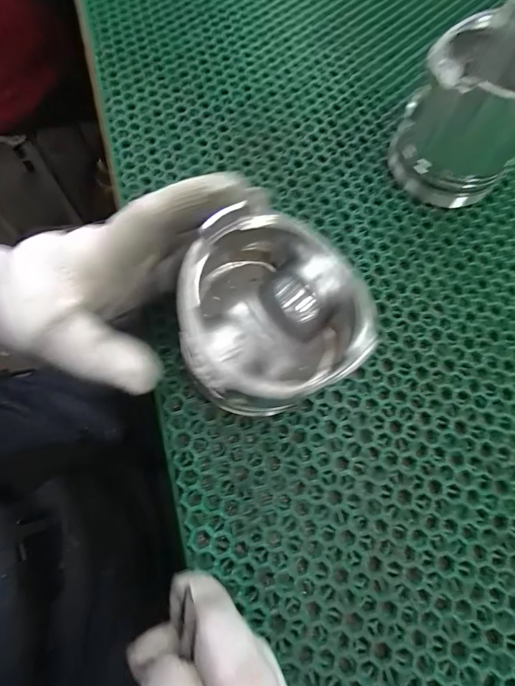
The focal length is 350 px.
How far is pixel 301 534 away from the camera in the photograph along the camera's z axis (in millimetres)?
205

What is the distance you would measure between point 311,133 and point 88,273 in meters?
0.24

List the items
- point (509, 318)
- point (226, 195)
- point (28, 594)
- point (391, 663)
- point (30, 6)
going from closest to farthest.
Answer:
point (226, 195), point (391, 663), point (28, 594), point (509, 318), point (30, 6)

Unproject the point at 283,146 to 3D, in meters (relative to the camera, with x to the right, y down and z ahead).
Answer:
(0.023, -0.167, 0.303)

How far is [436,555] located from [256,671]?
136 mm

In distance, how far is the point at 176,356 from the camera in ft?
0.80

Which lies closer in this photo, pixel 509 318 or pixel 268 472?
pixel 268 472

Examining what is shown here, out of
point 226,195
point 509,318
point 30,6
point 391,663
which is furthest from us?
point 30,6

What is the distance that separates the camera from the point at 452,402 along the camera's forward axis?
228mm

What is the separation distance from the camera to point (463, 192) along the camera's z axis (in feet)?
0.88

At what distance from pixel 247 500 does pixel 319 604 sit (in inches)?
2.74

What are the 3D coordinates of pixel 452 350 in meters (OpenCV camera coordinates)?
(0.140, 0.006, 0.241)

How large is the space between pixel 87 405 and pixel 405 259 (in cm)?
34.9

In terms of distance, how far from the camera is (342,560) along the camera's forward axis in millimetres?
199

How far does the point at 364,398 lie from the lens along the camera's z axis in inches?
9.02

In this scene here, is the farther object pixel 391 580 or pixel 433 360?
pixel 433 360

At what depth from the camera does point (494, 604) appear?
0.19m

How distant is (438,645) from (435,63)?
0.36 metres

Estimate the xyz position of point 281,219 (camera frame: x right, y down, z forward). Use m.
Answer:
(0.012, -0.061, 0.176)

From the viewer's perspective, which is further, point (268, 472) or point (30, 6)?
point (30, 6)

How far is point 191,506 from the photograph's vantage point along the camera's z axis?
0.21 meters

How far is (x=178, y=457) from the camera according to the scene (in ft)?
0.73

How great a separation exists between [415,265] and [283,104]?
0.19m
